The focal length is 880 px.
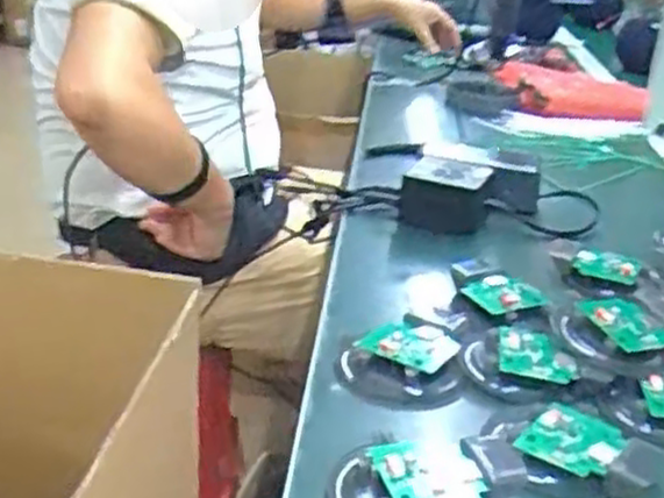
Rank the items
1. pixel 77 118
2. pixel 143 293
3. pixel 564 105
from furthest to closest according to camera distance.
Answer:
1. pixel 564 105
2. pixel 77 118
3. pixel 143 293

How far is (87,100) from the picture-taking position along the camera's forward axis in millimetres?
1017

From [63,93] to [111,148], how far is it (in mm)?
84

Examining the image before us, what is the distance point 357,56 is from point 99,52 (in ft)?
3.655

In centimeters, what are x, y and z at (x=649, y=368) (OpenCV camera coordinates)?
(21.8, 8.2, 59.6)

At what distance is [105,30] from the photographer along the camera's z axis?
3.109 feet

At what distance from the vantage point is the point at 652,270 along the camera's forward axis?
0.788 metres

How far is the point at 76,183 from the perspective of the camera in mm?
1144

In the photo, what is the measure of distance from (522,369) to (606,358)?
0.058 meters

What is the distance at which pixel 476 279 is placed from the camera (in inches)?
28.61

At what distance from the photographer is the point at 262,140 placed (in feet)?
4.325

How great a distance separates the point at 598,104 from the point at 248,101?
50.1 cm

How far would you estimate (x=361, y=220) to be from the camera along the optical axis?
0.875 metres

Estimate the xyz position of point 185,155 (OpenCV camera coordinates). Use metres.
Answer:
(-0.172, -0.110, 1.055)

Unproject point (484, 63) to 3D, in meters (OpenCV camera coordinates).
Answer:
(0.271, -0.330, 1.561)

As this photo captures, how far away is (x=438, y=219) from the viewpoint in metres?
0.881

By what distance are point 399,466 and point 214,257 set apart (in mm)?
735

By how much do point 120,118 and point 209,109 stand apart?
208 mm

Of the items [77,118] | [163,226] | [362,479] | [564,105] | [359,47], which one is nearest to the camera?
[362,479]

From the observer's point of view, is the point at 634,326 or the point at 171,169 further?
the point at 171,169

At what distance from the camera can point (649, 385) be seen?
58.3 centimetres

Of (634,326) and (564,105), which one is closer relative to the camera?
(634,326)

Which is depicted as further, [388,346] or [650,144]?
[650,144]
